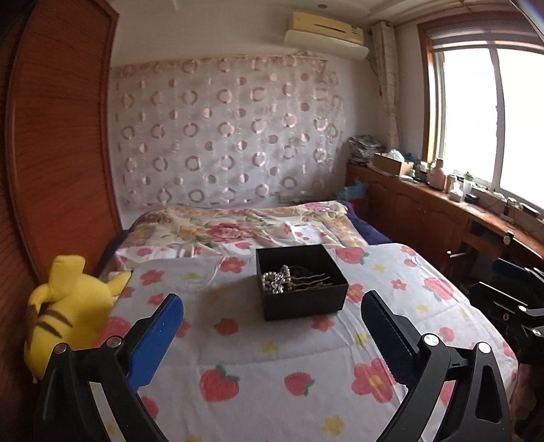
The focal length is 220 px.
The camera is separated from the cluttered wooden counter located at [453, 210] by 106 cm.
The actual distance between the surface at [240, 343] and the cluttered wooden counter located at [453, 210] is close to 146 cm.
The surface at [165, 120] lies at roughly 173 cm from the camera.
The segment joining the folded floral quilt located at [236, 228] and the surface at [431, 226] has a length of 131 cm.
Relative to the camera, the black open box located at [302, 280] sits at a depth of 38 cm.
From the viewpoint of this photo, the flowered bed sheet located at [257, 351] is 26 cm away.
